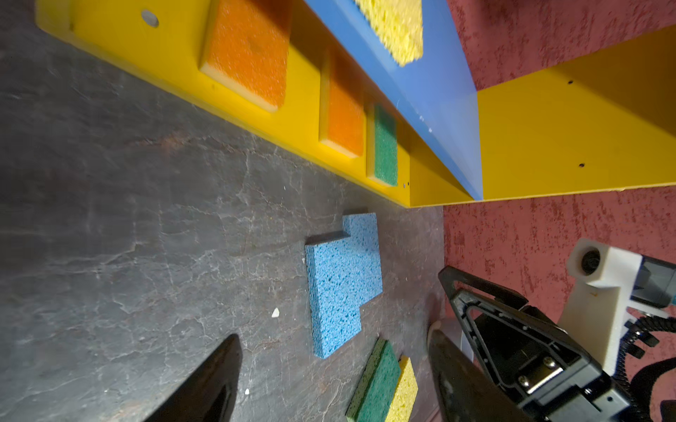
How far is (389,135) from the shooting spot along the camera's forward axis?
40.2 cm

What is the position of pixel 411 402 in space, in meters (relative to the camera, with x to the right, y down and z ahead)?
(0.138, 0.327, 0.431)

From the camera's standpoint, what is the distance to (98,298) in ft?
0.47

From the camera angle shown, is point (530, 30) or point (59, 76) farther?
point (530, 30)

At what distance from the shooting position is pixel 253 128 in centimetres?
22.7

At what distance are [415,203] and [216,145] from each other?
15.67 inches

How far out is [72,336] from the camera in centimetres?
13.2

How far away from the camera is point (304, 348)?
26.4 cm

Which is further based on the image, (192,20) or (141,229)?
(192,20)

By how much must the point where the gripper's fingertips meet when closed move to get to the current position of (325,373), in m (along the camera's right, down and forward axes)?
(-0.011, 0.135, 0.194)

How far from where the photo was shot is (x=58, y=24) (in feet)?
0.42

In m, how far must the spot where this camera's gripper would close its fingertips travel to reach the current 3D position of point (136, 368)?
0.15

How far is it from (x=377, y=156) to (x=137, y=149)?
29.1 centimetres

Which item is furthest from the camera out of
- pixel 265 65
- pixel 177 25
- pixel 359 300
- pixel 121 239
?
pixel 359 300

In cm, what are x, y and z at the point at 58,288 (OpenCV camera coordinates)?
(-15.3, 4.0, 13.0)

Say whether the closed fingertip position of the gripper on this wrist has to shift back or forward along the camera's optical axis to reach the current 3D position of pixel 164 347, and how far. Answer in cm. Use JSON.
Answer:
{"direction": "forward", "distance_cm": 7.1}

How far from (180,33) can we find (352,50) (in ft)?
0.46

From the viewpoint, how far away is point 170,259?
174mm

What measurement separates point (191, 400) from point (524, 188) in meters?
0.48

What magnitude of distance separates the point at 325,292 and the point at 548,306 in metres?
0.64

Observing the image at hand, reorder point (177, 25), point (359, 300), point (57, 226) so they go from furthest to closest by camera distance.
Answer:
point (359, 300) > point (177, 25) > point (57, 226)

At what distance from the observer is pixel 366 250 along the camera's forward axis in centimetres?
35.8

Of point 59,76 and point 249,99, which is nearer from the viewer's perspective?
point 59,76

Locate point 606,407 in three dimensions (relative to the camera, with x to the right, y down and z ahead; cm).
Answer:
(17.0, 11.6, 14.9)

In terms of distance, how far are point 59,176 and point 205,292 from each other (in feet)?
0.36

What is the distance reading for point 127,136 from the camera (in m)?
0.16

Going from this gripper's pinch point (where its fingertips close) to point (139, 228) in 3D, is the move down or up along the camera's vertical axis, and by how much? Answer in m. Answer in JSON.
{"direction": "up", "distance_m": 0.039}
